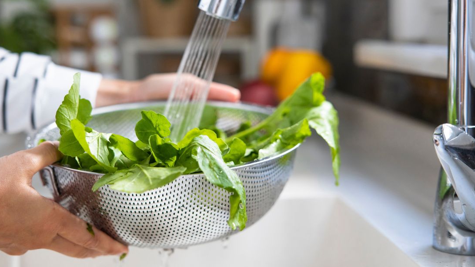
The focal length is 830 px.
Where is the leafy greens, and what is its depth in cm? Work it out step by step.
Location: (193, 145)
Endpoints: (60, 150), (336, 134)
Span in pixels = √((336 - 60)² + (150 - 134)²) = 276 px
Physical span ≈ 22.5 cm
Distance from the camera = focal length × physical span / span in pixels = 830 × 22.5 / 276 = 67.7 cm
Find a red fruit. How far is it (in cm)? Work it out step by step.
Location: (259, 93)
Endpoints: (240, 89), (278, 100)
Span in pixels = √((278 - 240)² + (100 - 89)²) = 40 px
Physical span ≈ 6.5 cm
Distance from the camera = focal length × physical span / span in pixels = 830 × 6.5 / 40 = 134.9 cm
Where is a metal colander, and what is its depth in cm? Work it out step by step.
Location: (172, 200)
Endpoints: (50, 188), (284, 184)
Span in pixels = √((284 - 50)² + (188 - 184)²) = 234 px
Physical span ≈ 19.5 cm
Distance from the camera = focal length × physical span / span in pixels = 830 × 19.5 / 234 = 69.2 cm
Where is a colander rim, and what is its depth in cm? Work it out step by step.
Location: (161, 102)
Endpoints: (30, 133), (299, 145)
Span in pixels = √((299 - 30)² + (145 - 133)²) = 269 px
Physical span ≈ 27.8 cm
Distance from the camera = focal length × physical span / span in pixels = 830 × 27.8 / 269 = 85.8 cm
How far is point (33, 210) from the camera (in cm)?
67.6
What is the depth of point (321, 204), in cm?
93.3
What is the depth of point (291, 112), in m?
0.811
